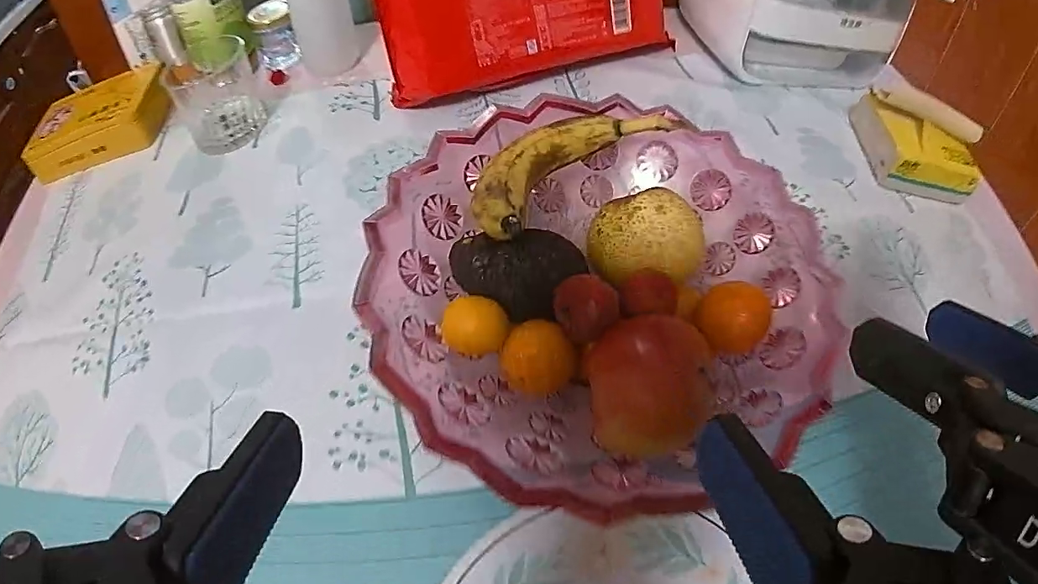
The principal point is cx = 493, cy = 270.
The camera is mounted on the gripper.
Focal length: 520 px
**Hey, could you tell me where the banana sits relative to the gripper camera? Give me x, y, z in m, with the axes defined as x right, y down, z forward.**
(0.020, -0.068, 0.297)

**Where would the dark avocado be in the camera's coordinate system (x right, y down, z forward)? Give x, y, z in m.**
(0.015, -0.003, 0.275)

